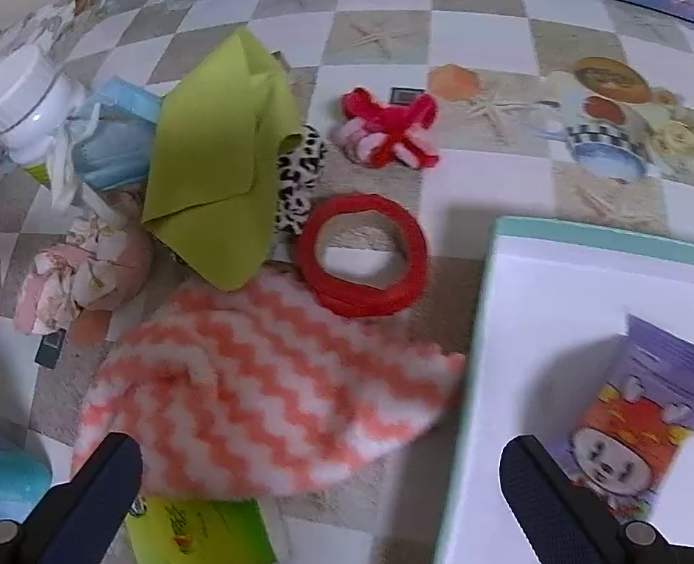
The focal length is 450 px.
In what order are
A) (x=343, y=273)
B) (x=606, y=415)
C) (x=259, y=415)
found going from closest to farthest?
(x=606, y=415)
(x=259, y=415)
(x=343, y=273)

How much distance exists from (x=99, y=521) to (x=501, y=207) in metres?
0.20

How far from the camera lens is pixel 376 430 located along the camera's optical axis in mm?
153

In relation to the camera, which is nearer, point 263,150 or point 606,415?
point 606,415

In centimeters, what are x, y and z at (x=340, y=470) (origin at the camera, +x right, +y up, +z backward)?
(-0.2, -6.8, -15.4)

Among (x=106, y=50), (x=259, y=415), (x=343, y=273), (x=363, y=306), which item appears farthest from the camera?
(x=106, y=50)

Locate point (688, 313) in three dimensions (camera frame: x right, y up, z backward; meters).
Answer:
(0.160, -0.012, -0.166)

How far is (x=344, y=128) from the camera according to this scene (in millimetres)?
213

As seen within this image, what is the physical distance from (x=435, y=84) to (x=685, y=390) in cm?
19.8

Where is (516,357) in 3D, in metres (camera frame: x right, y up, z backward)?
(0.070, -0.030, -0.174)

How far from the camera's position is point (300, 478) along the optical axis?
0.15 m

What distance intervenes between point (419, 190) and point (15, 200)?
288 millimetres

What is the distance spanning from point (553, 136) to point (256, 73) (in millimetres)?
152

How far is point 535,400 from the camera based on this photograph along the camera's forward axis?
6.56 inches

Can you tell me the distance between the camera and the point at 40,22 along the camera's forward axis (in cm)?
39.4

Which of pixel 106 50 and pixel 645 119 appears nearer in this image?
pixel 645 119

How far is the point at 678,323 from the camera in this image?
166mm

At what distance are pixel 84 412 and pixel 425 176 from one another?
20.0 centimetres

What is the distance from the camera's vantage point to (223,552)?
0.14 meters

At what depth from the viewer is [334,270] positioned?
0.20 m

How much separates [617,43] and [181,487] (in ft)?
1.14

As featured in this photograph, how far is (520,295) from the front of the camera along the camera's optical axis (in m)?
0.18

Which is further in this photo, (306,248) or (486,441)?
(306,248)
